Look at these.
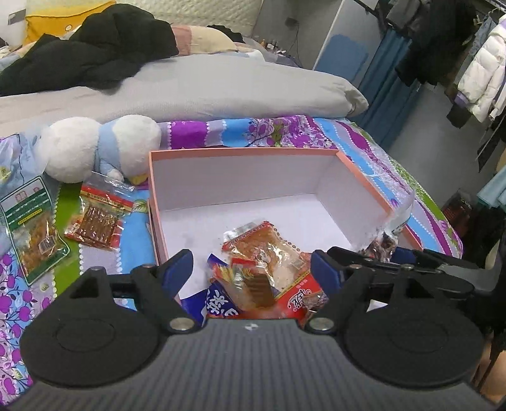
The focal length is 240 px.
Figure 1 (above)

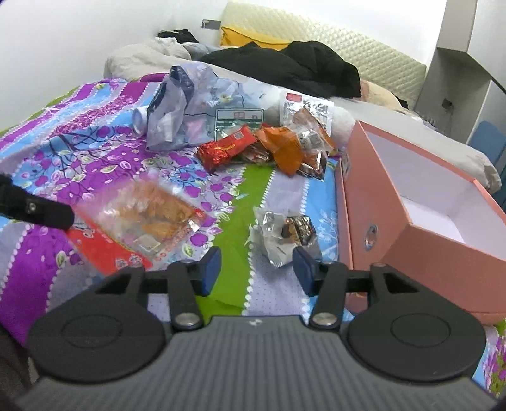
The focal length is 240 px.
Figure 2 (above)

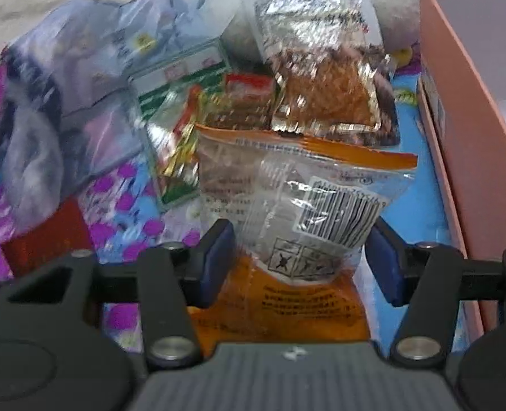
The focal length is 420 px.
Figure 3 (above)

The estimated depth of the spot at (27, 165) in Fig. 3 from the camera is 28.1 cm.
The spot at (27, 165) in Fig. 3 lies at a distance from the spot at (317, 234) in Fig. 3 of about 24.7 cm.
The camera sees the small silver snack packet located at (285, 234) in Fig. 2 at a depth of 24.5 cm.
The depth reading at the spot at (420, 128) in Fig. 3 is 31.6 cm.
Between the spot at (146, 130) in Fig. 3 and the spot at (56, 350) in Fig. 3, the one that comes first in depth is the spot at (56, 350) in Fig. 3.
